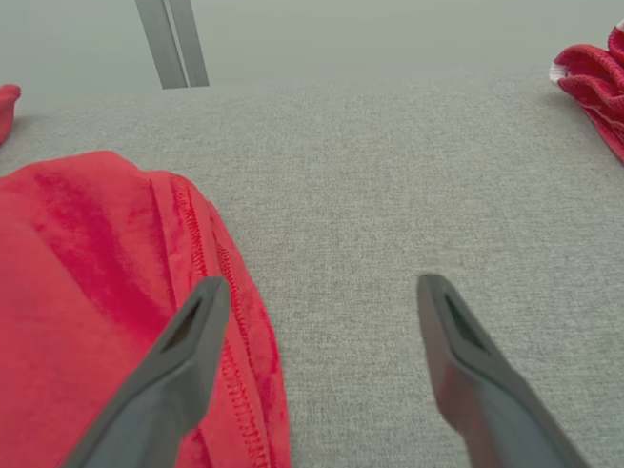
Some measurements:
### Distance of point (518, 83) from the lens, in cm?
38.0

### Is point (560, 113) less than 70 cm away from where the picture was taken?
yes

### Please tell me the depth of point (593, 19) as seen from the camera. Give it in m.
0.689

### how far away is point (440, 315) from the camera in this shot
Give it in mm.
94

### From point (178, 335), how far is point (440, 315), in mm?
52

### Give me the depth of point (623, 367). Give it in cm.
17.4

